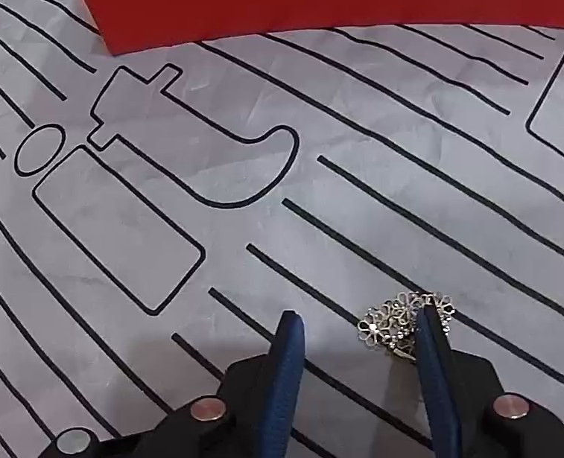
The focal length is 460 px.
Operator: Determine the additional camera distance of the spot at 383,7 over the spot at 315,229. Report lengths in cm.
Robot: 2.3 centimetres
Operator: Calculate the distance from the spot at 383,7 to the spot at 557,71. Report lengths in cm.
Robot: 7.7 centimetres
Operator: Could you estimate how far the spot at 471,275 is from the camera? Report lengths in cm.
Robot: 12.9 centimetres
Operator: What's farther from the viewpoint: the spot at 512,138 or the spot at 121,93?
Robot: The spot at 121,93
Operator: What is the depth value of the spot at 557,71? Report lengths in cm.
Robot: 15.3 centimetres
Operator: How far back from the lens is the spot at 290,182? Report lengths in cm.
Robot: 15.0 centimetres
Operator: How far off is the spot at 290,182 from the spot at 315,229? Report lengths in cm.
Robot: 1.8 centimetres
